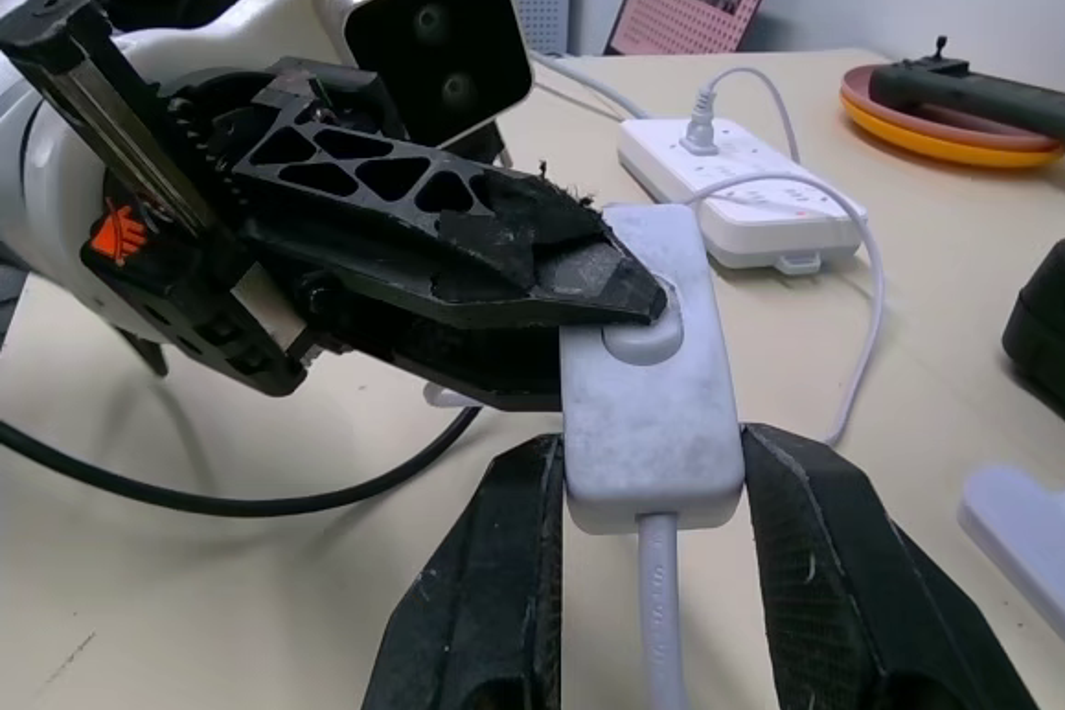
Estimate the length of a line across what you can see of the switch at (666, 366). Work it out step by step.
True size ~ 2.3 cm
Endpoints: (562, 372), (729, 364)
Size in the image = sqrt((729 - 562)**2 + (372 - 364)**2) = 167 px
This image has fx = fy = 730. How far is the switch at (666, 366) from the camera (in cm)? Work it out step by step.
Distance = focal length * true size / size in the image = 730 * 2.3 / 167 = 10.1 cm
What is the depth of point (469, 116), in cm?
17.0
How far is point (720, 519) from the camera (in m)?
0.098
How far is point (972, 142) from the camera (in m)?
0.541
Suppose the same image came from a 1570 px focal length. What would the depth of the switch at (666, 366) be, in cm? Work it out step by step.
Distance = focal length * true size / size in the image = 1570 * 2.3 / 167 = 21.6 cm
